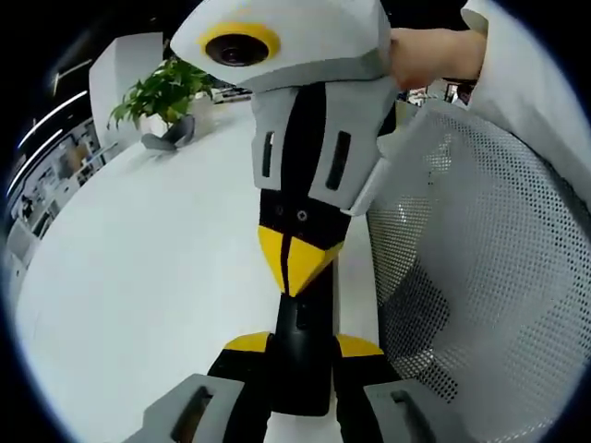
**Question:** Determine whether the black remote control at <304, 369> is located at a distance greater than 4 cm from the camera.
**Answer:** yes

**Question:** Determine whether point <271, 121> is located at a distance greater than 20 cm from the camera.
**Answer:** no

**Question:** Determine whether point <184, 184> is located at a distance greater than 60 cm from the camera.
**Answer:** no

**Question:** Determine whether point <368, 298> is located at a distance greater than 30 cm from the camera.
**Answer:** no

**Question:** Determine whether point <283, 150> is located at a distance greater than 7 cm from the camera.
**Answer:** yes

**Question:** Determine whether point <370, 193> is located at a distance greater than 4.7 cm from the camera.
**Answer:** yes

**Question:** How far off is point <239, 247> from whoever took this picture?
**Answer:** 18.3 cm

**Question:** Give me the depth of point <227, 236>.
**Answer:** 19.3 cm

